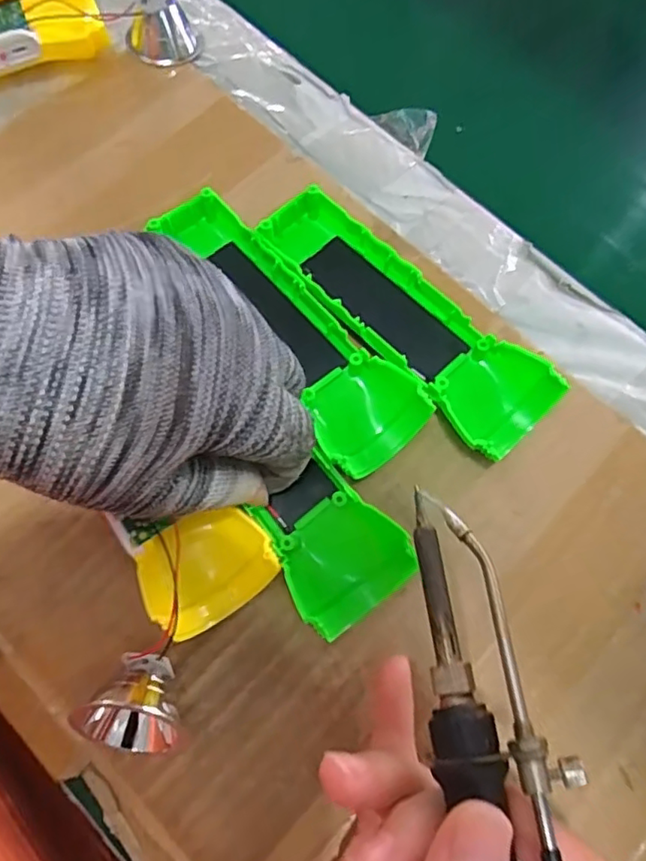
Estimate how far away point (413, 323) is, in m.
0.271
